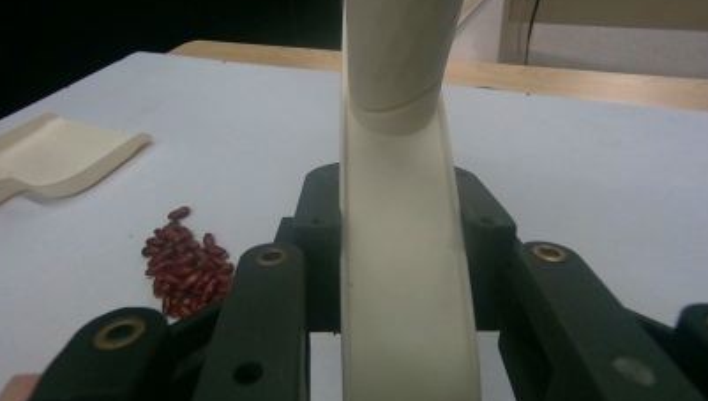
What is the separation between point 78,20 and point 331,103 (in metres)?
0.701

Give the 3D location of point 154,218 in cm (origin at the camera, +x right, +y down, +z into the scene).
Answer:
(-15.8, 1.4, 30.7)

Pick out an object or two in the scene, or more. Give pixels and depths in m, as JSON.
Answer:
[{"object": "dustpan", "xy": [57, 154], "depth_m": 0.405}]

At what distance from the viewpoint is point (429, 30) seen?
0.074 meters

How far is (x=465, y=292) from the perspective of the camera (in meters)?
0.077

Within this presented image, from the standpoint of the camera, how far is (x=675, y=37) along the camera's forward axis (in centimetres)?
142.2

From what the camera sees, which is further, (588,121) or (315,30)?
(315,30)

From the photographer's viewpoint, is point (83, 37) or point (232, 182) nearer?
point (232, 182)

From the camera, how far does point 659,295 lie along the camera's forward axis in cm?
19.7

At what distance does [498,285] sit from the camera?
0.081 meters

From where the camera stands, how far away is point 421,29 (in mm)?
73

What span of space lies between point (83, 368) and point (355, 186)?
58mm

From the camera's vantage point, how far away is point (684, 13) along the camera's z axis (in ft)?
3.636

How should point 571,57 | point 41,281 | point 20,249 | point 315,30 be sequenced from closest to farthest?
point 41,281 → point 20,249 → point 315,30 → point 571,57

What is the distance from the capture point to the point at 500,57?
1.465 meters

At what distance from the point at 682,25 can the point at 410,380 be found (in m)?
1.541

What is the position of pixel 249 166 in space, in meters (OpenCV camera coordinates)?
(-0.091, -0.030, 0.340)

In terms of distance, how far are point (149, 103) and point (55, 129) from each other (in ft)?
0.353
